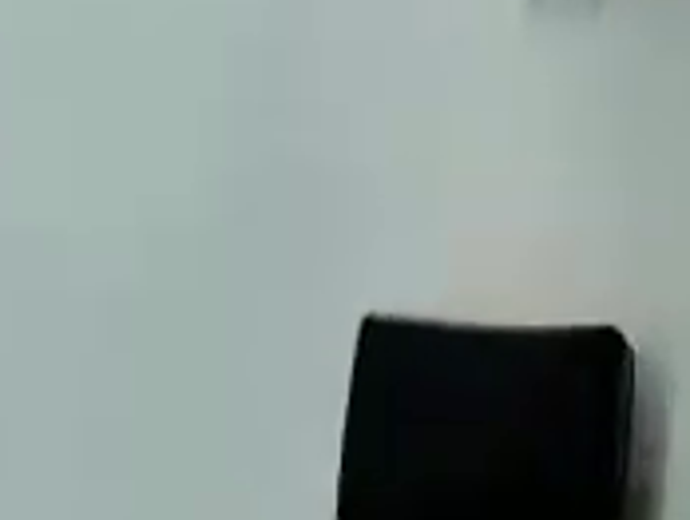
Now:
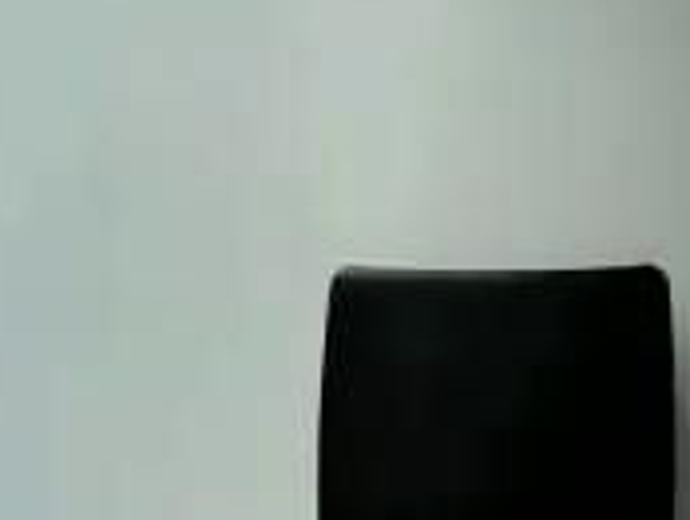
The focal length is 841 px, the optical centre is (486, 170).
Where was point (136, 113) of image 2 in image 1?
[218, 149]
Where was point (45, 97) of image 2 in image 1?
[143, 130]
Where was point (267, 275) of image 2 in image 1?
[317, 293]
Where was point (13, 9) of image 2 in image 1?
[117, 51]
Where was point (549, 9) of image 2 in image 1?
[570, 71]
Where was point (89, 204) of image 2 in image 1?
[175, 225]
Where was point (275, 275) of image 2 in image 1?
[323, 294]
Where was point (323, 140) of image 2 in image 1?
[370, 181]
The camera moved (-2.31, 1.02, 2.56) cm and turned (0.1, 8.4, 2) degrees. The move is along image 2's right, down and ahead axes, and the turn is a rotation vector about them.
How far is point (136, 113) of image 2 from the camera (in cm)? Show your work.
In image 1: (218, 149)
Lens distortion: too large to triangulate
Depth by eye ≈ 17.1 cm
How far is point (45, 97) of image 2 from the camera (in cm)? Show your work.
In image 1: (143, 130)
Lens distortion: too large to triangulate
Depth by eye ≈ 17.5 cm
